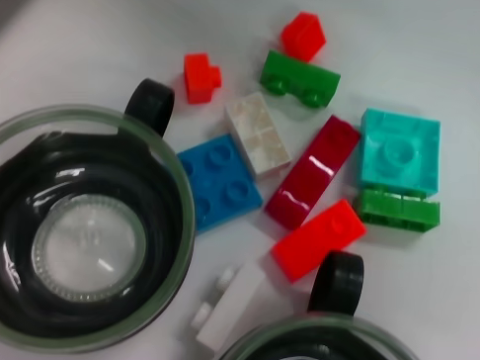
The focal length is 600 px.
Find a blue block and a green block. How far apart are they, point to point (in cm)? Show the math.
Blue block: pixel (225, 194), depth ≈ 22.6 cm
Green block: pixel (311, 83), depth ≈ 24.5 cm
Gap in the image plane ≈ 5.5 cm
Depth gap = 24.5 - 22.6 = 1.9 cm
Straight-line distance = √(gap in the image plane² + depth gap²) = √(5.5² + 1.9²) = 5.8 cm
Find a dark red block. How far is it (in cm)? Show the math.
Pixel: (333, 144)
Edges: (278, 222), (347, 123)
Size in pixels = √((347 - 278)² + (222 - 123)²) = 121 px
Real size ≈ 4.9 cm
Depth = focal length · real size / size in pixels = 600 · 4.9 / 121 = 24.3 cm
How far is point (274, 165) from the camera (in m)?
0.231
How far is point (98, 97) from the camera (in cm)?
24.4
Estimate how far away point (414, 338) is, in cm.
23.0
